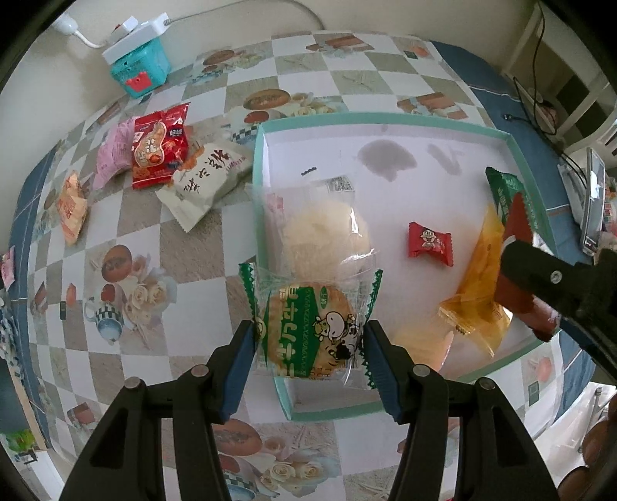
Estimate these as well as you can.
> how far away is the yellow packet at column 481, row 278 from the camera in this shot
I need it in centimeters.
About 13.7 cm
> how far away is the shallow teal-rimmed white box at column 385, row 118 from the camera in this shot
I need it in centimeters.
About 17.6 cm
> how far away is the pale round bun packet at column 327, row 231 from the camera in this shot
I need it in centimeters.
About 13.6 cm
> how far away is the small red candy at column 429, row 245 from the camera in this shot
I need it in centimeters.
About 15.9 cm
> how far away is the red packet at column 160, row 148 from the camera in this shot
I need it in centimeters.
About 17.6 cm
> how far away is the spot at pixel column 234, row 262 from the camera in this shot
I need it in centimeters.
About 18.0 cm
